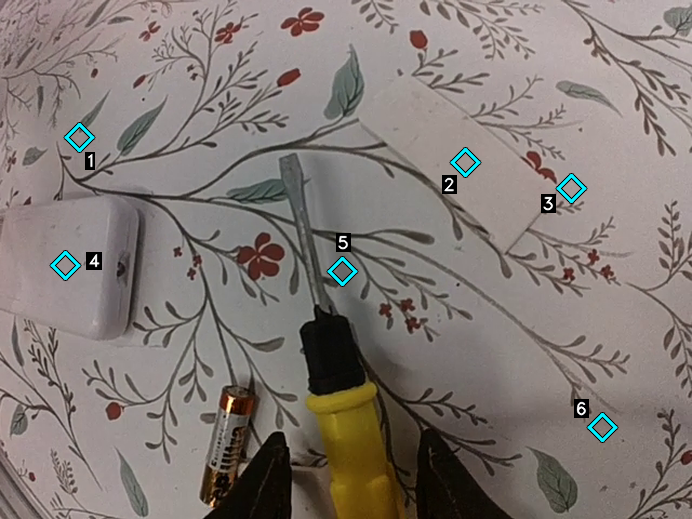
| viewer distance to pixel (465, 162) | 10.0 cm. |
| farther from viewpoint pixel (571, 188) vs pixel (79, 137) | Pixel (79, 137). |
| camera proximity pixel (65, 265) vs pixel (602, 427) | Pixel (602, 427). |
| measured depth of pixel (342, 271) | 10.8 cm. |
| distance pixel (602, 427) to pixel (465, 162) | 9.0 cm. |
